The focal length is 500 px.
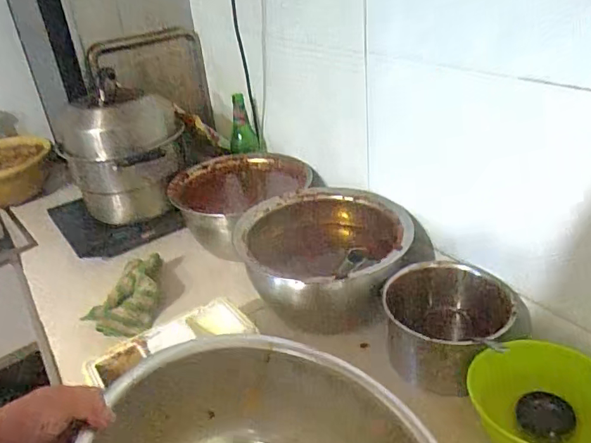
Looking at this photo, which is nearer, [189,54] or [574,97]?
[574,97]

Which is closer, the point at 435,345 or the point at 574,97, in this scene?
the point at 574,97

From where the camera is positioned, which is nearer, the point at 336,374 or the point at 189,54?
the point at 336,374

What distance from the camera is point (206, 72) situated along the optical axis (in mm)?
1316

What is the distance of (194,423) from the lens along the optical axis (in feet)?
1.846

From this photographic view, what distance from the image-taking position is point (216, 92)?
4.463 feet

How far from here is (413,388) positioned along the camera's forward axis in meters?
0.749

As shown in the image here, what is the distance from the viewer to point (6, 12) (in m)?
1.381

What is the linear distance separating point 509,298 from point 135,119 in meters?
0.813

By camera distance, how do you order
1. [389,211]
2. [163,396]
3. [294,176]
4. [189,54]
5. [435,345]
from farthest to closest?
[189,54]
[294,176]
[389,211]
[435,345]
[163,396]

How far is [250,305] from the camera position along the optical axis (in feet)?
3.007

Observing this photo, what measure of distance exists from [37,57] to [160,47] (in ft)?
1.344

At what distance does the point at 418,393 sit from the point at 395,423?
0.193m

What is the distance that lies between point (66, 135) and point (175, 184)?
0.253 m

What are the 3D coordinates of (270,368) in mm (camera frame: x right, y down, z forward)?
(-30, 178, 605)

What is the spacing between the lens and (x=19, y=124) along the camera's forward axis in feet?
5.026

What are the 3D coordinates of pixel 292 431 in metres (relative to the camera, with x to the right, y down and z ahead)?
(-0.004, 0.249, 0.589)

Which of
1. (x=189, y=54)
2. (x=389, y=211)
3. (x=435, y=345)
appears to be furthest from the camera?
(x=189, y=54)

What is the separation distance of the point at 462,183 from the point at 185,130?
0.645 metres

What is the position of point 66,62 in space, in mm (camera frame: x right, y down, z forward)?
(-538, -372, 1158)

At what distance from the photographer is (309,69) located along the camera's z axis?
1052 millimetres

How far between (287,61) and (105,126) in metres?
0.413

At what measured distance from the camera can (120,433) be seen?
0.499 meters
